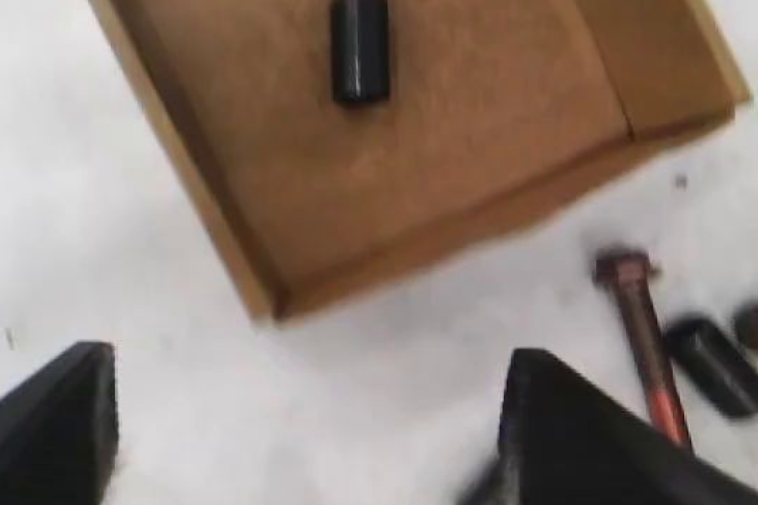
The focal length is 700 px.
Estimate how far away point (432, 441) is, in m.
0.216
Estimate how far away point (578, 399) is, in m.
0.096
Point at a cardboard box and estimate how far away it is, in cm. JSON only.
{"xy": [561, 53], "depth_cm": 23.2}
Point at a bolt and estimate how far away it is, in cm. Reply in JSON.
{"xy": [623, 271], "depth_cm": 21.5}
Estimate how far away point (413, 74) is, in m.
0.224
